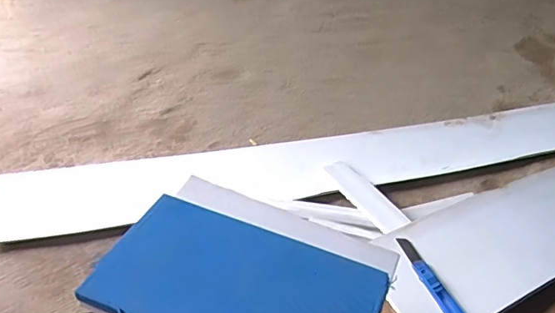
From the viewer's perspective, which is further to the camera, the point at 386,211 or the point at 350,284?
the point at 386,211

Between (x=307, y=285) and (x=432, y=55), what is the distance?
0.828 m

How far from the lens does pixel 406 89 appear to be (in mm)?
1089

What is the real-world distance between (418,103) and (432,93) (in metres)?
0.048

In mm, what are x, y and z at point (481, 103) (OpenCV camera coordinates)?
(479, -124, 1054)

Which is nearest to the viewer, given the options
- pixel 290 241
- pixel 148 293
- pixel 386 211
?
pixel 148 293

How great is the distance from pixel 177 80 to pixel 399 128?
1.875 feet

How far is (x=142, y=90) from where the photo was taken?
47.39 inches

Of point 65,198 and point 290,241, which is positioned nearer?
point 290,241

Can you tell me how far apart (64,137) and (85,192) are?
19.6 cm

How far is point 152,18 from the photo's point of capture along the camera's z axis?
4.681ft

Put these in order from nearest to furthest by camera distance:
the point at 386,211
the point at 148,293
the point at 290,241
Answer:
the point at 148,293 → the point at 290,241 → the point at 386,211

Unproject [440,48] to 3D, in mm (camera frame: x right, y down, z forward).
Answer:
(412, -272, 1146)

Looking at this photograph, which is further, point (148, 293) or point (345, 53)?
point (345, 53)

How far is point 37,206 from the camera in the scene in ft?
3.159

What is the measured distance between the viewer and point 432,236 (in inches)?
28.88

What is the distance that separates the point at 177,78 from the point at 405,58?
571 mm

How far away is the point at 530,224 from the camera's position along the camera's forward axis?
2.507 ft

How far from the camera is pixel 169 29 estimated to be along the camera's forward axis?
137.2 cm

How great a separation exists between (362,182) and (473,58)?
1.683 feet

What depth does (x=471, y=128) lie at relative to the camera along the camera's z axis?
98.2cm

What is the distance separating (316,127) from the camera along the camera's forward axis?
3.441 feet

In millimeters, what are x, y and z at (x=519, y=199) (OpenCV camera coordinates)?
(440, 77, 807)
